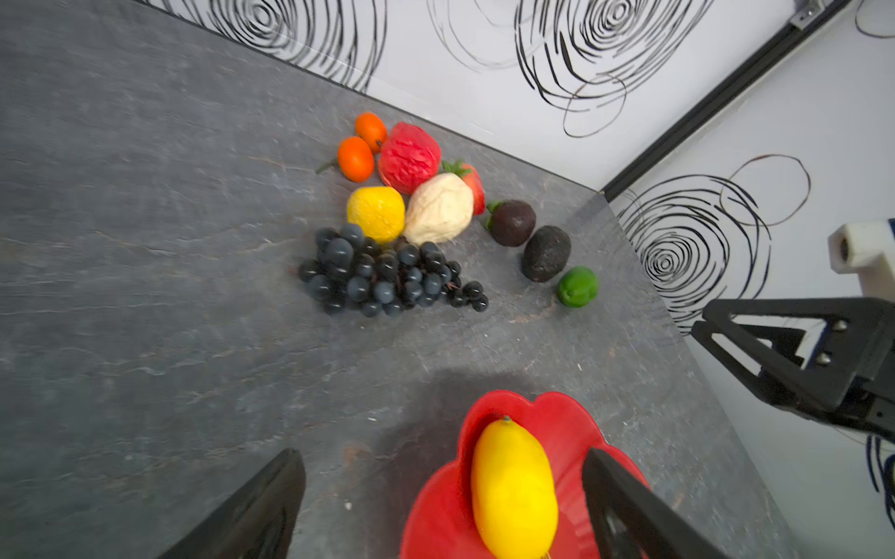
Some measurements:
Measured directly from the gripper's fingertips, is the lemon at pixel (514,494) more than 80mm away? Reply YES or NO.
YES
The fruit bowl at pixel (439,530) needs to end up where the lemon at pixel (514,494) is; how far left/right, up/down and forward/back should it go by the camera's axes?
right: 50mm, then up: 25mm, then back: 3mm
